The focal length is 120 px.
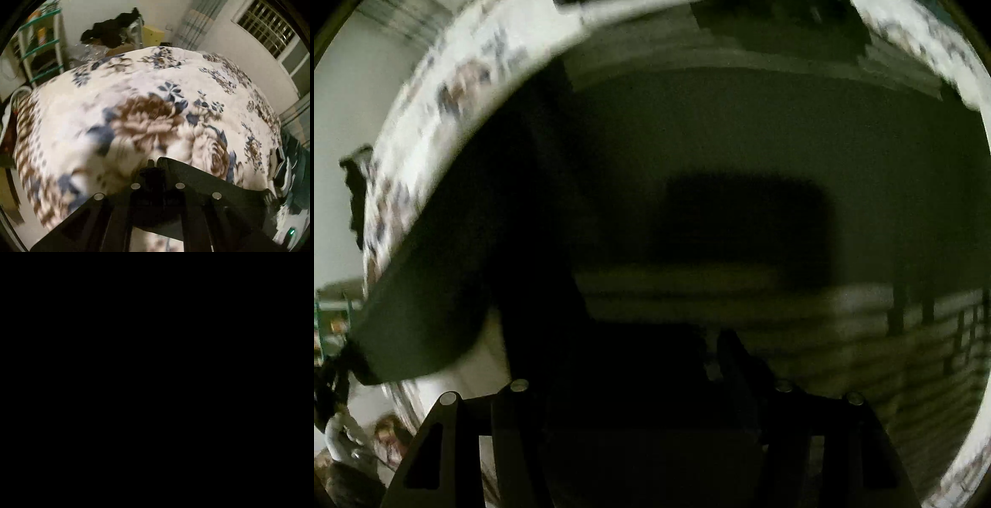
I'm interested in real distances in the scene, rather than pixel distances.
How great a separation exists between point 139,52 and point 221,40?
1.528 meters

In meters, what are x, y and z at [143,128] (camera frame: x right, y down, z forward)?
(-0.030, -0.008, 0.263)

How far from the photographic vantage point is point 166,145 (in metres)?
0.259

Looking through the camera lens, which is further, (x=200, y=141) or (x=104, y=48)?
(x=104, y=48)

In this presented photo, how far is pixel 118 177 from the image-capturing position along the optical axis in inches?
7.90

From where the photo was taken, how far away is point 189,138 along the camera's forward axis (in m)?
0.287

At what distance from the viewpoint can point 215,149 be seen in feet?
0.986

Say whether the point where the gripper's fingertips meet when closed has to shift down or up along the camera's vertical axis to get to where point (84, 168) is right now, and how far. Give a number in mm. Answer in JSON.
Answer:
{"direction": "down", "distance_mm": 34}

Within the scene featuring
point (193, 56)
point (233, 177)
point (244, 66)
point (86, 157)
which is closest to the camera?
point (86, 157)

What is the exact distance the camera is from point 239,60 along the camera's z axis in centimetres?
112.3

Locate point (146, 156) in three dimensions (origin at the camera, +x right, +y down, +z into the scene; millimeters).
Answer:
(-20, 49, 234)

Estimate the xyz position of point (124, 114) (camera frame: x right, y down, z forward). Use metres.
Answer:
(-0.073, -0.040, 0.265)

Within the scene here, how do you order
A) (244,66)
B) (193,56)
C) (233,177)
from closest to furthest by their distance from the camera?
1. (233,177)
2. (193,56)
3. (244,66)

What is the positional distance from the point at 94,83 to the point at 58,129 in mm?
172

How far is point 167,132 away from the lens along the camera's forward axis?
27.4 centimetres

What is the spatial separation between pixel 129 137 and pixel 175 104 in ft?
0.524

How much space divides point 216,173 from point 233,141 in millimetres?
158

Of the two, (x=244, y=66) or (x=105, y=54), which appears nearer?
(x=105, y=54)

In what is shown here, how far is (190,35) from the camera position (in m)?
1.290

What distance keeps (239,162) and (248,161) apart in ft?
0.246

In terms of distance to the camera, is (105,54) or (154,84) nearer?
(154,84)

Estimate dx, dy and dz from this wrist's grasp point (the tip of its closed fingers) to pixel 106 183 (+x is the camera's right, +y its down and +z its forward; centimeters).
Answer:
(-9.1, 5.9, 5.9)

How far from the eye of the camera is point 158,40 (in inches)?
41.37

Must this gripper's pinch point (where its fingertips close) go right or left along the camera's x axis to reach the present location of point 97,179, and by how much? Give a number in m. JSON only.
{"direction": "left", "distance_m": 0.107}

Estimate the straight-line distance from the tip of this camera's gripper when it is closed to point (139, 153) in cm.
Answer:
10.9

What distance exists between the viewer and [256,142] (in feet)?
1.403

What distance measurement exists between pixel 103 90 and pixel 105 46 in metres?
0.878
